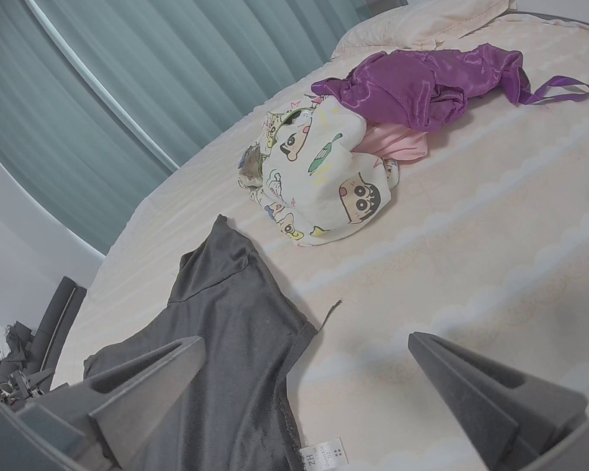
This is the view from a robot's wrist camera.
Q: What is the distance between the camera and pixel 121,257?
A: 0.767 m
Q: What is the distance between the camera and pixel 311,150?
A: 0.225 m
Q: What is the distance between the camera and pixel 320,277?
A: 0.209 m
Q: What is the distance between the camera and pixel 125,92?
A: 1.118 m
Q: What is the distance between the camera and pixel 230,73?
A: 1.171 m
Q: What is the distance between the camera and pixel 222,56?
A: 1.092 m
